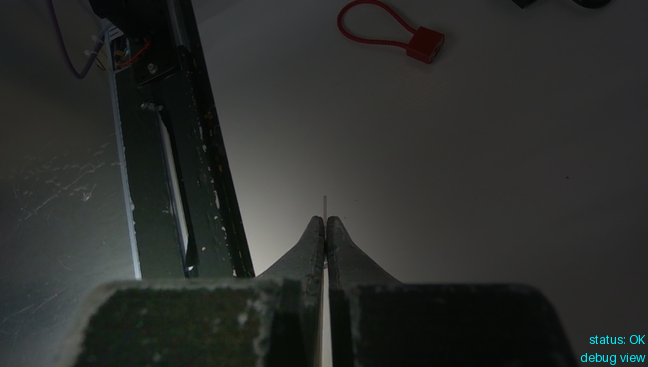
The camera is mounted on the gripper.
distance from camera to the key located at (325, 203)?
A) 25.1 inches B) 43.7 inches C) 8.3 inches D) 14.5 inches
D
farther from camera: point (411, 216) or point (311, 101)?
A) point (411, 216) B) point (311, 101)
B
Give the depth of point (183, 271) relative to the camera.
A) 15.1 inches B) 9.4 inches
A
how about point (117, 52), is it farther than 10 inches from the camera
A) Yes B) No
A
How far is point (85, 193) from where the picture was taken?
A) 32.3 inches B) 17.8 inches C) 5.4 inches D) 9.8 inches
B
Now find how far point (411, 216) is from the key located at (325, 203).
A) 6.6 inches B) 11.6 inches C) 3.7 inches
C
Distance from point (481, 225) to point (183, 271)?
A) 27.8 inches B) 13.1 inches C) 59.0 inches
B
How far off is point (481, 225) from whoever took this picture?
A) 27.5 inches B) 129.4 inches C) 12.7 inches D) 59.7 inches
C
